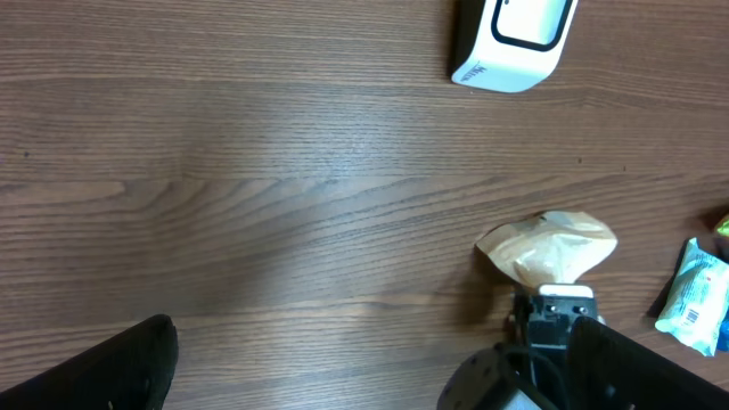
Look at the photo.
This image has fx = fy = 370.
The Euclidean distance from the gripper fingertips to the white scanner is 32.5 cm.
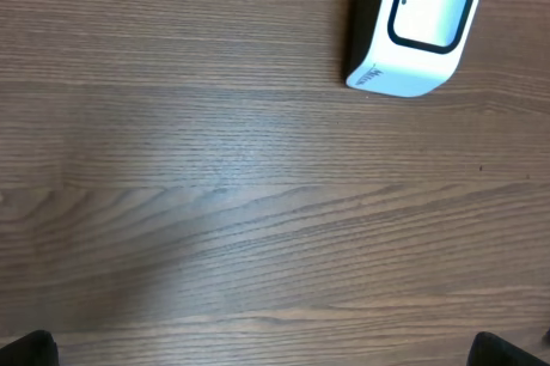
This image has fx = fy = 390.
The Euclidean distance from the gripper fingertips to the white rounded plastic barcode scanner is 32.5 cm.
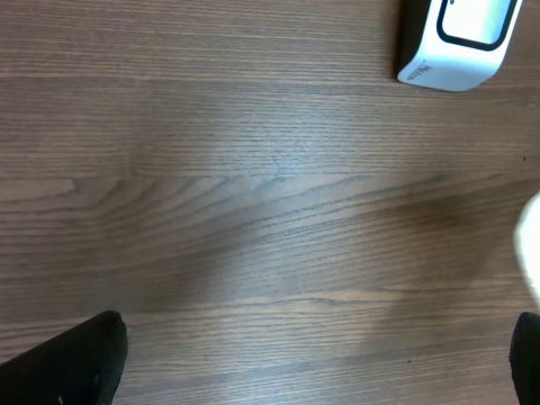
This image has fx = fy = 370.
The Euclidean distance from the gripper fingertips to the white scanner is 32.3 cm.
